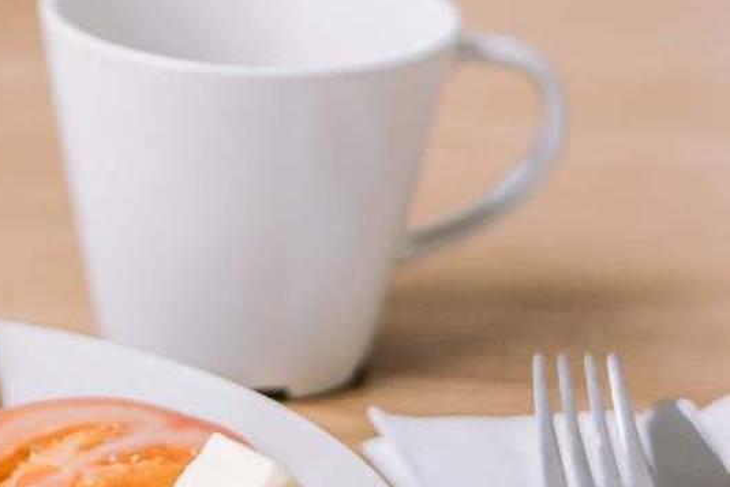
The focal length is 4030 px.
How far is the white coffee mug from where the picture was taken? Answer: 0.847 meters
